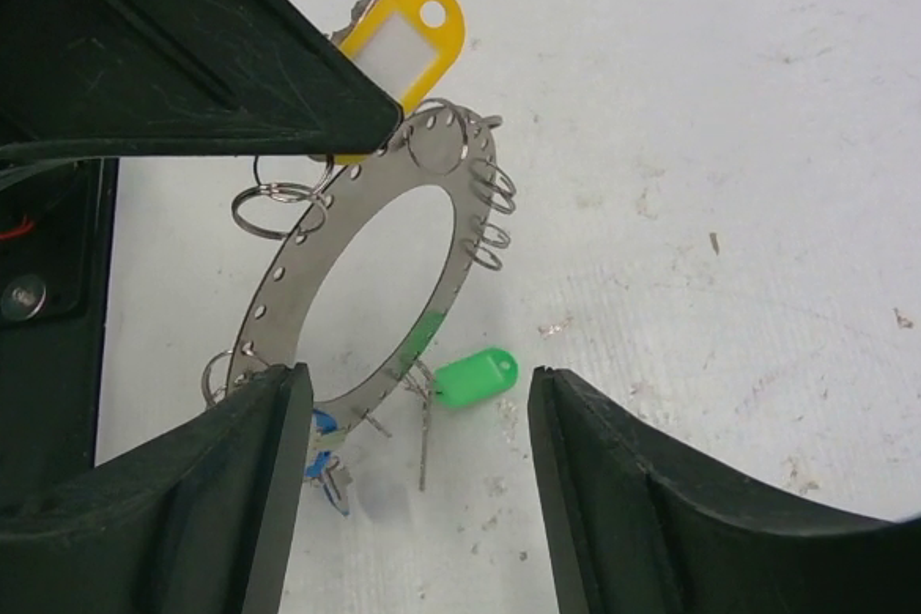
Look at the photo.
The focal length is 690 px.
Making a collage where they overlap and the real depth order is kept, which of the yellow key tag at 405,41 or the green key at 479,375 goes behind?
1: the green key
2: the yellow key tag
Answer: 1
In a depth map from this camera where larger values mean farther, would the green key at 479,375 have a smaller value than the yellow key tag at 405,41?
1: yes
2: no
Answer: 2
